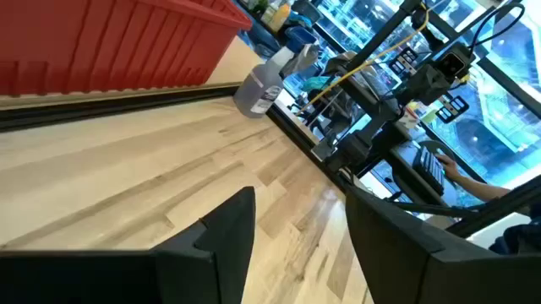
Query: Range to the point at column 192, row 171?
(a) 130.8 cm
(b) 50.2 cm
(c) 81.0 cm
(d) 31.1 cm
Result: (b) 50.2 cm
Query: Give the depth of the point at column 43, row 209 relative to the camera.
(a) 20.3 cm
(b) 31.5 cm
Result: (b) 31.5 cm
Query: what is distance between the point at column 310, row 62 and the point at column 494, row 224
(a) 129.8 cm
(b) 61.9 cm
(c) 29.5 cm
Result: (b) 61.9 cm
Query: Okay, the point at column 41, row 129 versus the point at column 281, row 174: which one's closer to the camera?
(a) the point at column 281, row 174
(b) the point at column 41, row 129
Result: (b) the point at column 41, row 129
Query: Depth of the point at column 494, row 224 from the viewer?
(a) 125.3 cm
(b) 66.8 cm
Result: (b) 66.8 cm
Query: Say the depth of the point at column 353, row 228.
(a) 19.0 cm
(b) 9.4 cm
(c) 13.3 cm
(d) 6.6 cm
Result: (b) 9.4 cm
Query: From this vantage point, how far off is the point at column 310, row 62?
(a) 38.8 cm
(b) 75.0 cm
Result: (b) 75.0 cm
